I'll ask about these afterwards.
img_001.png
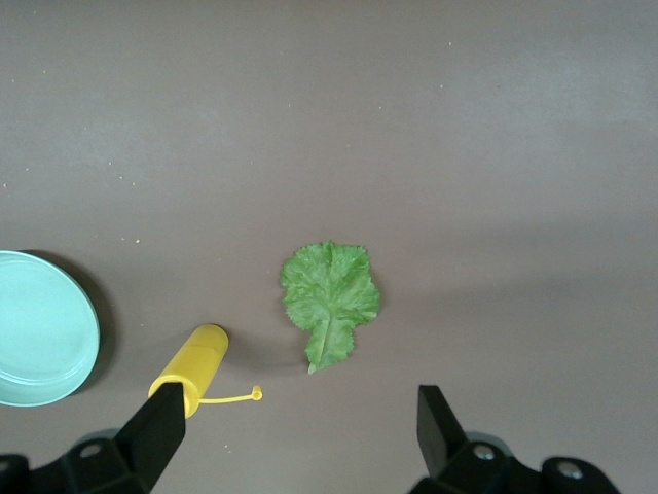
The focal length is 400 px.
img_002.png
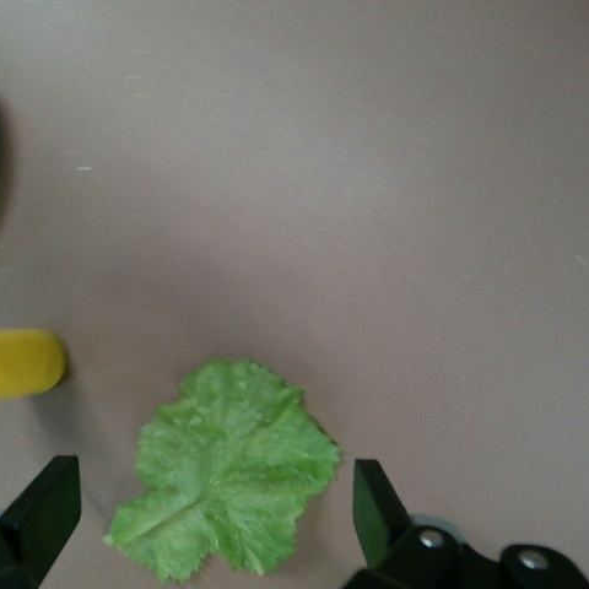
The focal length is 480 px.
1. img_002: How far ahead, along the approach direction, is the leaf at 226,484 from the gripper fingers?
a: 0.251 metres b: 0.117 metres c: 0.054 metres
b: 0.117 metres
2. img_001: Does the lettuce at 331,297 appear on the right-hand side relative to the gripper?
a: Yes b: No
a: Yes
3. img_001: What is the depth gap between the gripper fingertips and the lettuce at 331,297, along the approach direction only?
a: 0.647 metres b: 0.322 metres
b: 0.322 metres
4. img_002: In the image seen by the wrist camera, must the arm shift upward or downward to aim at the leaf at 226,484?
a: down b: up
a: down
